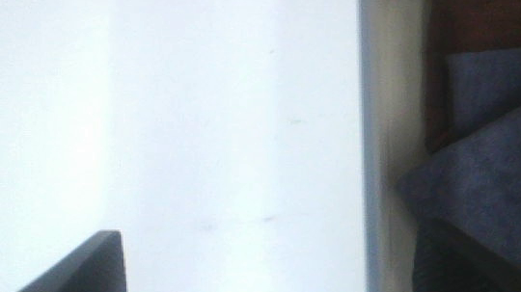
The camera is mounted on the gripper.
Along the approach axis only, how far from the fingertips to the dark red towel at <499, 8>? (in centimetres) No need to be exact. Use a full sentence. The fingertips would draw level with the dark red towel at <499, 8> after a forward move of 27 cm.
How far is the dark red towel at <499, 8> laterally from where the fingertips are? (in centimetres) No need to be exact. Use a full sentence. Centering the tool tip on the dark red towel at <499, 8> calls for a sideways translation of 18 cm to the right.
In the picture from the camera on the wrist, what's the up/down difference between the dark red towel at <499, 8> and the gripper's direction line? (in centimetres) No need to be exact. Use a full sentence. The TCP, moving up or down in the tool frame to center on the dark red towel at <499, 8>, needs to go 3 cm up.
